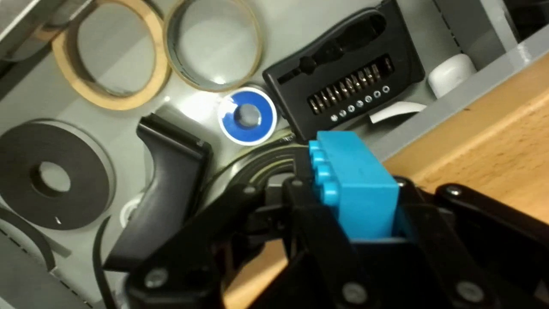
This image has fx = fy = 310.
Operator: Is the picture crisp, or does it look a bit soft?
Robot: It looks a bit soft and grainy, with fine details blurred.
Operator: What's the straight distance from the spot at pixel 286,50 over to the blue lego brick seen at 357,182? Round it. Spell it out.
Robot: nineteen centimetres
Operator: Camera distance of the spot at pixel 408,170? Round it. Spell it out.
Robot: eighteen centimetres
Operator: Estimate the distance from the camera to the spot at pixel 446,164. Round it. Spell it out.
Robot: seventeen centimetres
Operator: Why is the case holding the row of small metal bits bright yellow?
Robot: It isn't yellow; the case is black.
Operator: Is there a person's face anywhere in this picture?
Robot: No, there is no face in view.
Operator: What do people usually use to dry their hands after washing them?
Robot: A towel.
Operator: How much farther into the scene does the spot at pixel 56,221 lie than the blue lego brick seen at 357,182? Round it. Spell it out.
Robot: twenty centimetres
